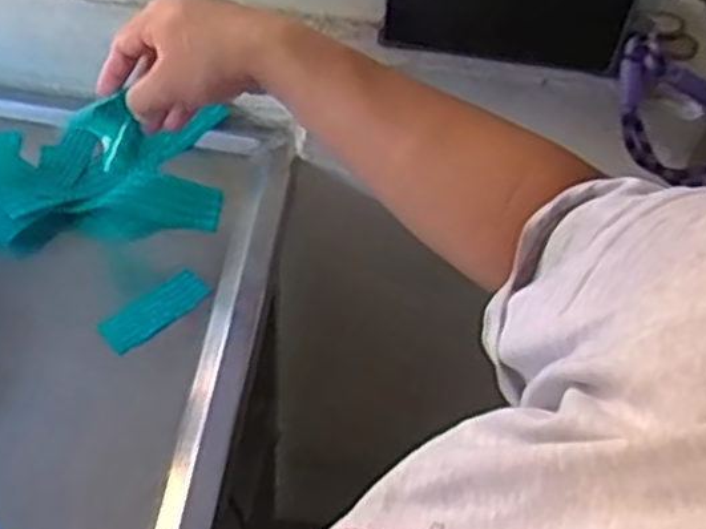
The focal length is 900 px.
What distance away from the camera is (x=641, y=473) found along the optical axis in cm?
23.1

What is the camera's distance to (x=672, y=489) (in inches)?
8.89

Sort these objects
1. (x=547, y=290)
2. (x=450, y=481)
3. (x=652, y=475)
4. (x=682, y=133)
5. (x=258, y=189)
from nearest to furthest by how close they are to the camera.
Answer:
(x=652, y=475), (x=450, y=481), (x=547, y=290), (x=682, y=133), (x=258, y=189)

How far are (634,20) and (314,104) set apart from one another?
0.857ft

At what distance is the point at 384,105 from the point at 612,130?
0.769 ft

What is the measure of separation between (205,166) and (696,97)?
1.245ft

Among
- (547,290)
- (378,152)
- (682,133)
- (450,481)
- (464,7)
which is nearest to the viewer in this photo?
(450,481)

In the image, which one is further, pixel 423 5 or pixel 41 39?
pixel 423 5

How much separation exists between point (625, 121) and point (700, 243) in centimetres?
37.1

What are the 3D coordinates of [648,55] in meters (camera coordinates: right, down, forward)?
(0.204, -0.145, 0.636)

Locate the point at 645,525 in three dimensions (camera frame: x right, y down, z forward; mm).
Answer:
(72, 65, 224)

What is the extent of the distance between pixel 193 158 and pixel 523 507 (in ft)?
1.801

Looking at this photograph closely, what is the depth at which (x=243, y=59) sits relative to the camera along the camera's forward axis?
516 millimetres

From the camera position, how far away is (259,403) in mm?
997

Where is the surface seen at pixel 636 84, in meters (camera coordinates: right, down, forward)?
(0.199, -0.127, 0.646)

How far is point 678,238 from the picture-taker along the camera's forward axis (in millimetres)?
316

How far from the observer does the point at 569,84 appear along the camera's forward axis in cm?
64.8

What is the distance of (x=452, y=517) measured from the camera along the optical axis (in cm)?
26.8

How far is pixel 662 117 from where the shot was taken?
65.1cm

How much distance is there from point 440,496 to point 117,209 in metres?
0.475

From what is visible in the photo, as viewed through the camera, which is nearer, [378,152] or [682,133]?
[378,152]

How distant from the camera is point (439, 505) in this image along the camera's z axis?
0.274 meters

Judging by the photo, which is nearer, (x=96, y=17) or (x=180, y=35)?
(x=180, y=35)
